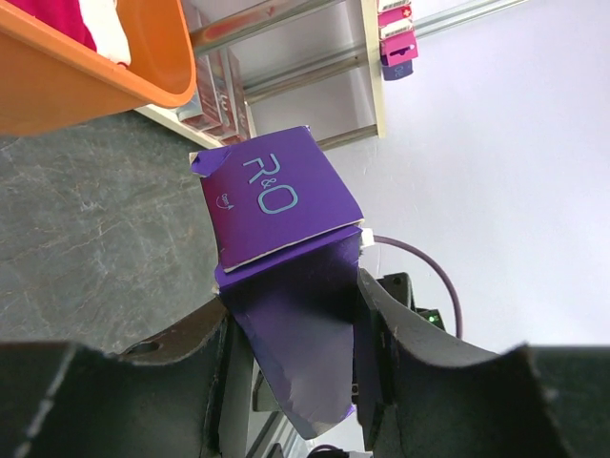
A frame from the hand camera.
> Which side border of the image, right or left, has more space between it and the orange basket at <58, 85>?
right
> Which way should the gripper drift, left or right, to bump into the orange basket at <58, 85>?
left
